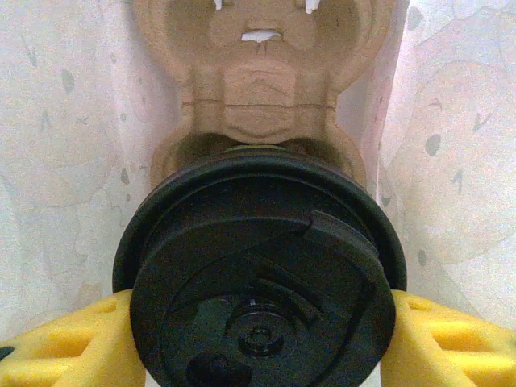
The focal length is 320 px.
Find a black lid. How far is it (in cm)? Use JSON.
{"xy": [260, 261], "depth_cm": 7.2}
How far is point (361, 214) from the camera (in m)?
0.087
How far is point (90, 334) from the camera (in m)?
0.069
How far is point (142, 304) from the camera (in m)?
0.076
